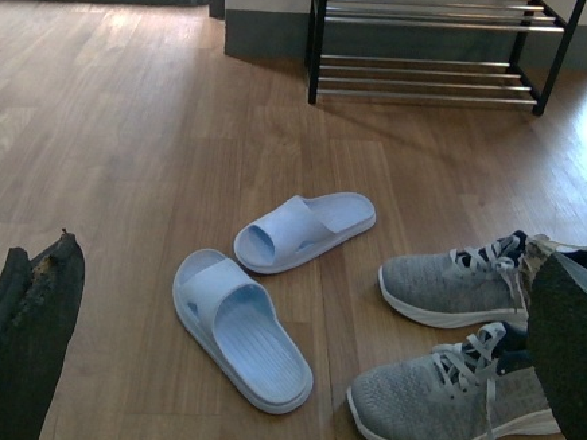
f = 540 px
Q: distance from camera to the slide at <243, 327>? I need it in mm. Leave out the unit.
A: 646
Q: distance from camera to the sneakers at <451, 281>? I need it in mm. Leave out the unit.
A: 681
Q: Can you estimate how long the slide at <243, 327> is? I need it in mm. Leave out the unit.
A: 239
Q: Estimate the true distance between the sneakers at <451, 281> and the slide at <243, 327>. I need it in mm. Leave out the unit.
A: 271
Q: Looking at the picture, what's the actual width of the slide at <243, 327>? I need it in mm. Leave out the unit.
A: 95
